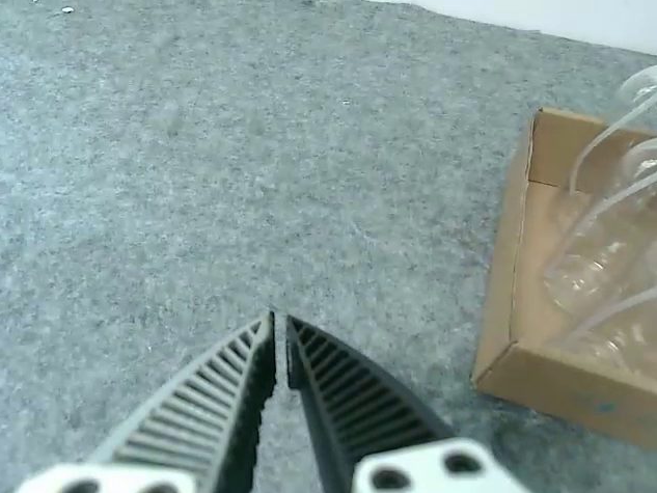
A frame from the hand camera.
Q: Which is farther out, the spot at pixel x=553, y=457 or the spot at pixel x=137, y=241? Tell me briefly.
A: Probably the spot at pixel x=137, y=241.
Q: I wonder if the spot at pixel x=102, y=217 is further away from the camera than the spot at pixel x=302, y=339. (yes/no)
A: Yes.
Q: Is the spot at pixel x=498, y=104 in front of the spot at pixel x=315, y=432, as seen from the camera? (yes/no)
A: No.
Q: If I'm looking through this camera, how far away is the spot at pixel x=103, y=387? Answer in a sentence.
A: The camera is 21.2 cm from the spot at pixel x=103, y=387.
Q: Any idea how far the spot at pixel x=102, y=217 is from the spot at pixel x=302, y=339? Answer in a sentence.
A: They're about 18.5 cm apart.
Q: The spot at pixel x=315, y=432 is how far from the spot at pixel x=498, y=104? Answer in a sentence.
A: I get 25.9 cm.
